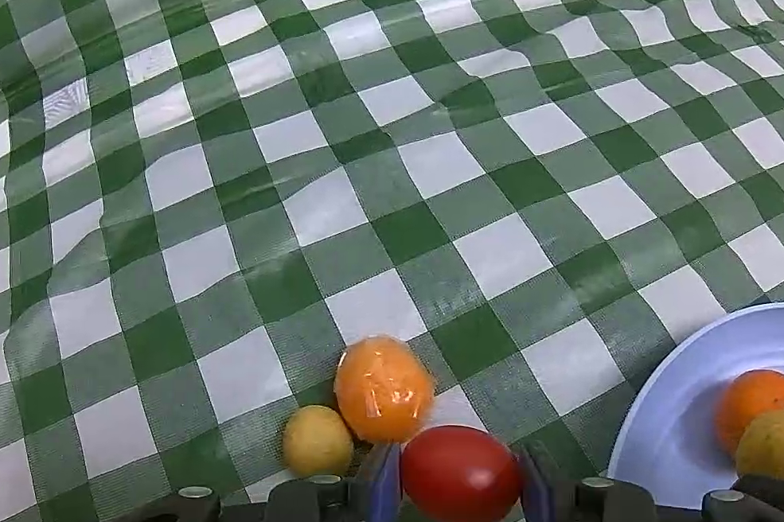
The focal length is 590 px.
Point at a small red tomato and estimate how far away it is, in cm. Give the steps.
Pixel: (460, 475)
Opposite edges: (412, 439), (507, 511)
Apparent size = √((507 - 412)² + (511 - 439)²) = 119 px
Actual size ≈ 3.0 cm
Distance from the camera = focal length · actual size / apparent size = 590 · 3.0 / 119 = 14.9 cm
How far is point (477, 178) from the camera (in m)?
0.278
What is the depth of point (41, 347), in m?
0.218
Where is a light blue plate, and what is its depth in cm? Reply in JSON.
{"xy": [668, 449], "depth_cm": 21.2}
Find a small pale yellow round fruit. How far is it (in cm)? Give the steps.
Pixel: (318, 442)
Opposite edges: (282, 440), (352, 440)
Apparent size = 352 - 282 = 70 px
Actual size ≈ 2.5 cm
Distance from the camera = focal length · actual size / apparent size = 590 · 2.5 / 70 = 21.1 cm
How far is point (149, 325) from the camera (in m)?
0.231
